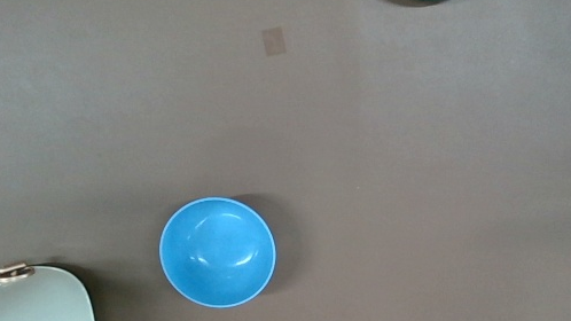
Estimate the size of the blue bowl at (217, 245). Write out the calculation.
Actual size ≈ 13.5 cm
Edges: (159, 252), (275, 252)
Size in pixels = 275 − 159 = 116 px
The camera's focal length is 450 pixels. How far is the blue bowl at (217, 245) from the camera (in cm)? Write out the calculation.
Distance from the camera = focal length × actual size / size in pixels = 450 × 13.5 / 116 = 52.4 cm
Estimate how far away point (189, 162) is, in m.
0.55
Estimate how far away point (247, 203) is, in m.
0.56
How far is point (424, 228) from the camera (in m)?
0.57
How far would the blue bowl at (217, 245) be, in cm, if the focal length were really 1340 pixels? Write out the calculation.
Distance from the camera = focal length × actual size / size in pixels = 1340 × 13.5 / 116 = 155.9 cm
